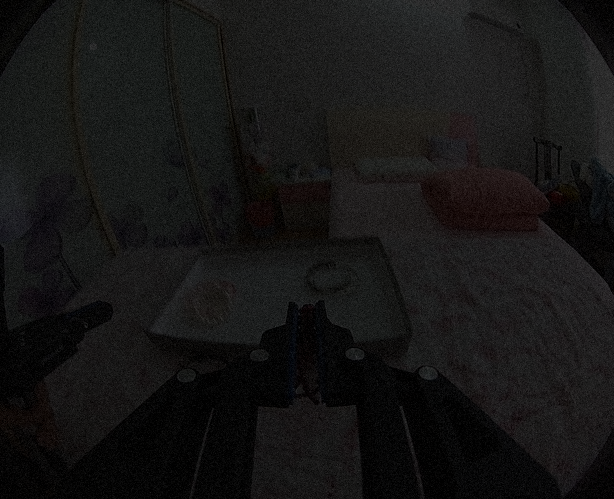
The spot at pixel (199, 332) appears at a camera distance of 28 centimetres.
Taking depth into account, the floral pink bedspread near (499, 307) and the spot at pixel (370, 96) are 213 centimetres apart.
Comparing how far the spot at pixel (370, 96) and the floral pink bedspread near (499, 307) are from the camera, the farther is the spot at pixel (370, 96).
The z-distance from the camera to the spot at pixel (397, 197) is 140 centimetres.
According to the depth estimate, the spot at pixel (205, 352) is 24 centimetres from the camera.
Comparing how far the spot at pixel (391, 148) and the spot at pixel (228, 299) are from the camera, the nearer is the spot at pixel (228, 299).
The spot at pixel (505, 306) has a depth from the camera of 23 centimetres.
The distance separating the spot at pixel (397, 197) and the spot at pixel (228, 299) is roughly 135 centimetres.
